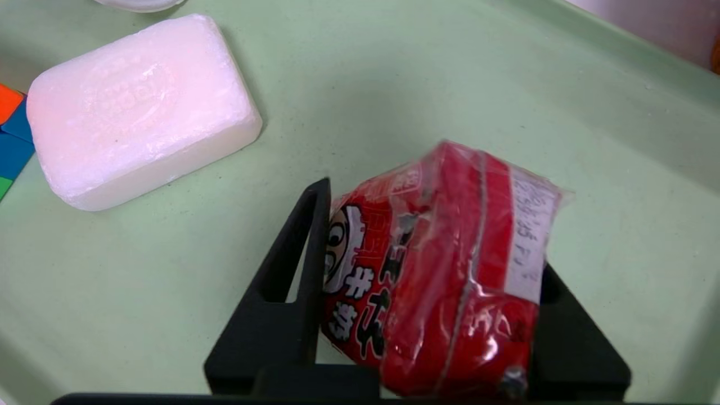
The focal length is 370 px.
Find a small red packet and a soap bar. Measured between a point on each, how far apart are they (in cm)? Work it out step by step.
Small red packet: at (466, 301), depth ≈ 7.2 cm
Soap bar: at (143, 111), depth ≈ 14.3 cm
Difference across the image ≈ 12.1 cm
Depth difference = 14.3 − 7.2 = 7.1 cm
Straight-line distance = √(difference across the image² + depth difference²) = √(12.1² + 7.1²) = 14.0 cm
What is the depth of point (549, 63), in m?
0.174
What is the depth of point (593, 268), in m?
0.150
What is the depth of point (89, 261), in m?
0.159
